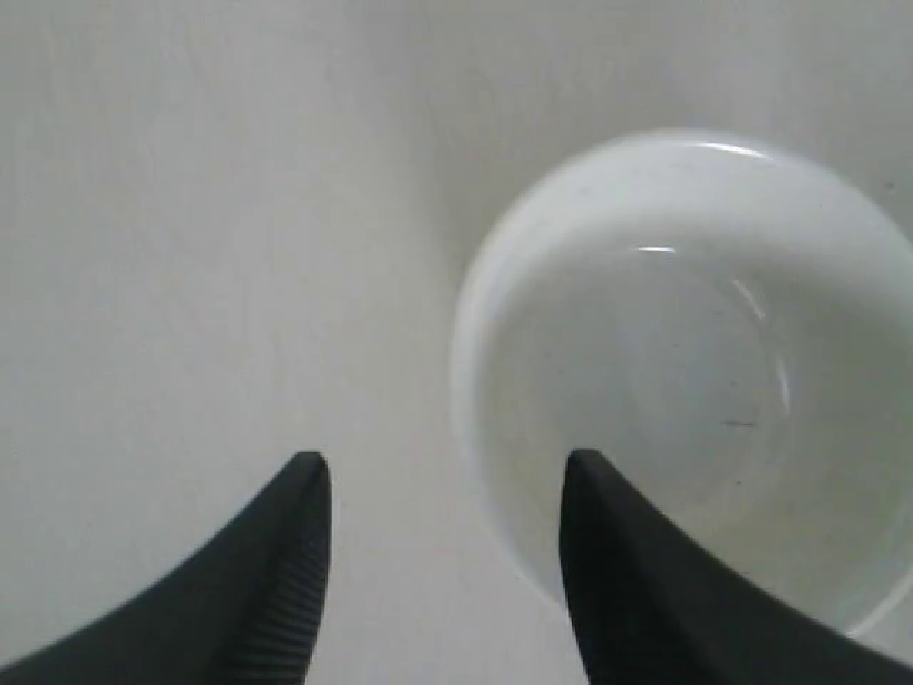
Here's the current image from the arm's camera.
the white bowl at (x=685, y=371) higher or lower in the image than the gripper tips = higher
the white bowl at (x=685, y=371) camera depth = 21.1 centimeters
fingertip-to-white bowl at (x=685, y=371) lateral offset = 7.1 centimeters to the right
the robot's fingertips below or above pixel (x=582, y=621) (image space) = above
